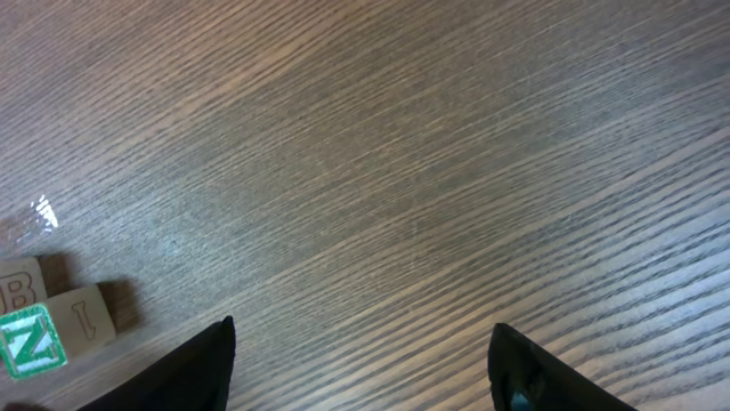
### In this wrist-cam shot, is the green-marked cube on the left or the right side of the fingers?
left

### How far past the fingertips, in the pointing direction, is the green-marked cube in cm?
4.9

### In the image seen by the wrist camera, must the arm shift upward or downward to aim at the green-marked cube?
down

